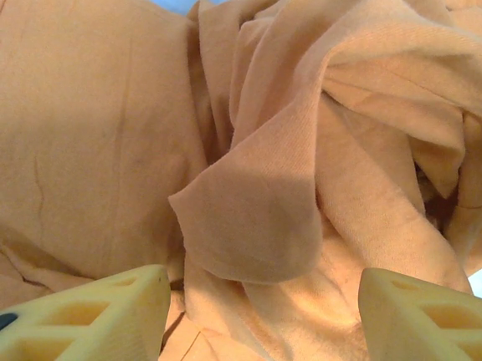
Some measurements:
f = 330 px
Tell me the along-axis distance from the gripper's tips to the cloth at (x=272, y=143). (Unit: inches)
Close to 0.8 inches.
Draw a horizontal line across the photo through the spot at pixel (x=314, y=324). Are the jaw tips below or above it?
In the photo, the jaw tips are above the spot at pixel (x=314, y=324).
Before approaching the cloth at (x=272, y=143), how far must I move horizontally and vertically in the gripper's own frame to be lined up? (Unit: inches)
Move the gripper 0.1 inches right and 1.3 inches up.
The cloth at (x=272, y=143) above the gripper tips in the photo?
Yes.
